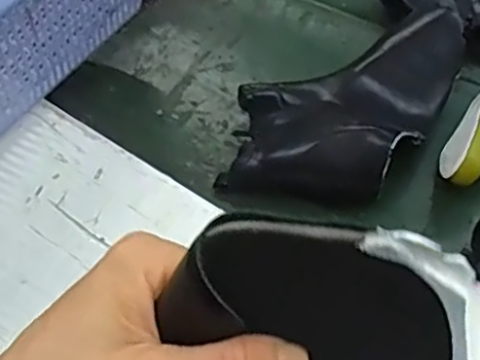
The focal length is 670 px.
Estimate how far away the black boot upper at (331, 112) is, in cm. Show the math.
Endpoints: (214, 183), (453, 81)
Real size ≈ 25.0 cm
Size in pixels = √((453 - 214)² + (183 - 81)²) = 260 px
Distance = focal length × real size / size in pixels = 670 × 25.0 / 260 = 64.4 cm
